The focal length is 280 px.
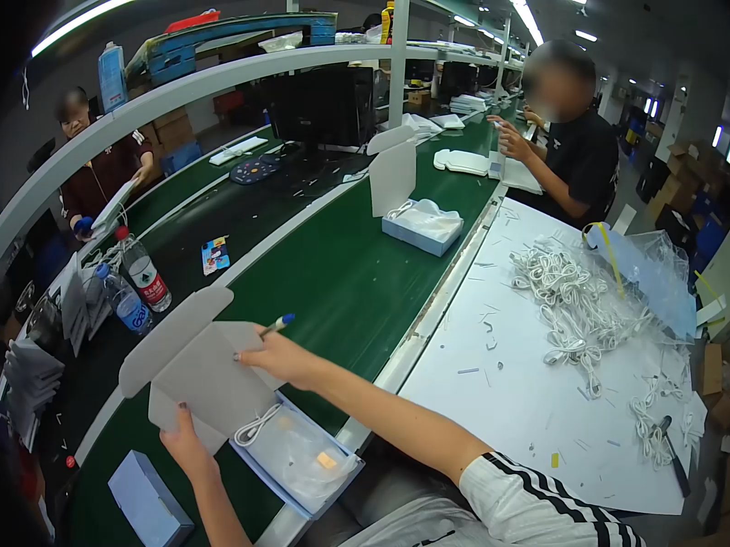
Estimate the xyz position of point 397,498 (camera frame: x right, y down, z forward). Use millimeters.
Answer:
(50, 447, 426)

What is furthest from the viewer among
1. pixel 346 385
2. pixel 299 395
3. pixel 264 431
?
pixel 299 395

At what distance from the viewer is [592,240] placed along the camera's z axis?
58.6cm

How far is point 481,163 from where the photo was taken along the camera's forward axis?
96.2 centimetres

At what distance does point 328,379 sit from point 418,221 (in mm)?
459

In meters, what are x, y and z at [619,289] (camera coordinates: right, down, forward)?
(0.662, 0.034, 0.510)

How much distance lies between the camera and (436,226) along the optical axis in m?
0.64

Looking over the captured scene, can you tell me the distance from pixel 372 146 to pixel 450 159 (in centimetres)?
56.5

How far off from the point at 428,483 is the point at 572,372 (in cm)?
36.4

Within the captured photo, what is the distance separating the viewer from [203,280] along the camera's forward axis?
0.59 m

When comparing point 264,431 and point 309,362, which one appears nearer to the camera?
point 309,362

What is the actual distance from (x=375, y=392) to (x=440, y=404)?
6.64 inches

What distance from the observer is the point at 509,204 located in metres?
0.79

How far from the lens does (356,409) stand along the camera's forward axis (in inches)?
12.18

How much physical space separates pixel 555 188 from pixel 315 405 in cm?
92.8

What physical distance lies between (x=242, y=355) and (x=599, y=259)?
0.86m

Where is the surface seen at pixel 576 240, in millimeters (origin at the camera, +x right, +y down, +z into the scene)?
(632, -107, 671)

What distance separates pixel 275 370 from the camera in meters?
0.31

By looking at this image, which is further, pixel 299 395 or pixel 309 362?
pixel 299 395

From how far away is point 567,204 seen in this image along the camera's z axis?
72.7cm

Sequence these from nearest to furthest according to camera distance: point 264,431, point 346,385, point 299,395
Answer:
point 346,385 → point 264,431 → point 299,395

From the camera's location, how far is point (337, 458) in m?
0.32
